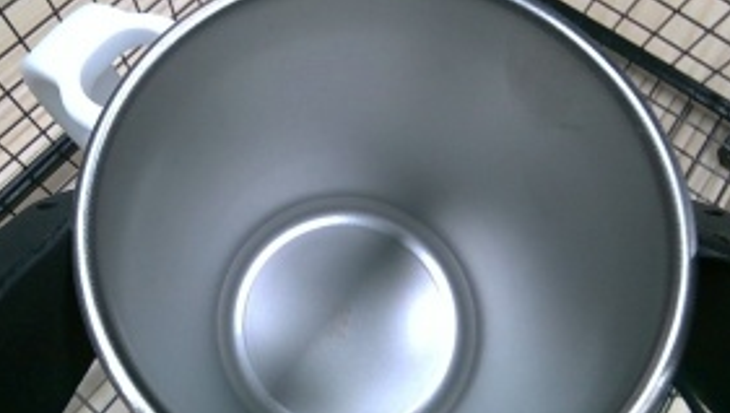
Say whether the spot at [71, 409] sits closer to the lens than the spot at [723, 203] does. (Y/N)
Y
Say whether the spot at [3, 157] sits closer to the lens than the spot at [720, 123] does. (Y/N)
Y
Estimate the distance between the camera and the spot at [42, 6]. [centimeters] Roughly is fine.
22 cm
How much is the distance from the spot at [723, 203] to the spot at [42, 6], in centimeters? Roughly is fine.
27 cm
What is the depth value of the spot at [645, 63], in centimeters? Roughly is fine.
23 cm
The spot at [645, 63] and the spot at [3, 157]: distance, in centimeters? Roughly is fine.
24 cm
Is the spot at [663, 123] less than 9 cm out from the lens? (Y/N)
N
